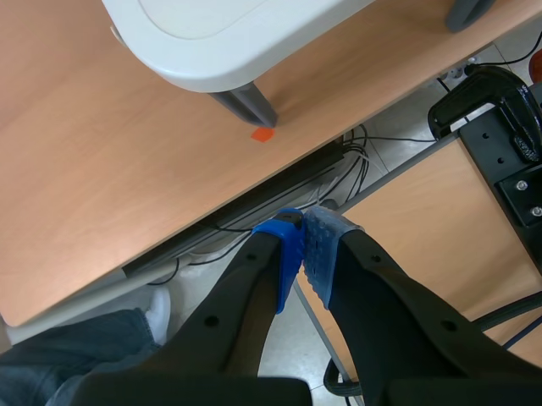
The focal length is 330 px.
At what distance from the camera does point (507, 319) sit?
357 mm

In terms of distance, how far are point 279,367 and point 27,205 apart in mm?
959

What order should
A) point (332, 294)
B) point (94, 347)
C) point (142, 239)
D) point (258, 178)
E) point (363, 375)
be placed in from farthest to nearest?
1. point (94, 347)
2. point (142, 239)
3. point (258, 178)
4. point (332, 294)
5. point (363, 375)

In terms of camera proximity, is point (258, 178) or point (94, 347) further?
point (94, 347)

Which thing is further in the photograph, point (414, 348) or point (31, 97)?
point (31, 97)

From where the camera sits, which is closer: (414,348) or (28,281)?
(414,348)

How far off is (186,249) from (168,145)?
308 millimetres

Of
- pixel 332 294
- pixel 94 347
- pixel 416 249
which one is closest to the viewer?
pixel 332 294

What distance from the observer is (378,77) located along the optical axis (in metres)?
0.386

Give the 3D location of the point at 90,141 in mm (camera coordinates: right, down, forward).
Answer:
(-256, -96, 462)

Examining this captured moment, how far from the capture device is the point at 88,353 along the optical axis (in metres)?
0.949

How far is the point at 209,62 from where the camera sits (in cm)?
19.0

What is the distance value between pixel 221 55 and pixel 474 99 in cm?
32.3

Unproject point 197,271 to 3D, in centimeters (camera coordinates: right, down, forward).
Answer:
(-27.2, 22.3, 119.6)

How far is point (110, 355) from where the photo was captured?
0.979 meters

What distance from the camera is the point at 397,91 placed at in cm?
38.3

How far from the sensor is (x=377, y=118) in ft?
3.274

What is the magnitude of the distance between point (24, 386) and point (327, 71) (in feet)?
3.251

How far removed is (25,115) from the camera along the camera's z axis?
468 mm

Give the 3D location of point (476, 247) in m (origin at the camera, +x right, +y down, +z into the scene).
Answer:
(0.223, 0.041, 0.363)

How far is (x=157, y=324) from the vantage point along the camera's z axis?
1.144 m

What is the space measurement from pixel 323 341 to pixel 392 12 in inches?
15.45

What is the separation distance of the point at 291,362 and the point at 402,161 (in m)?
0.764
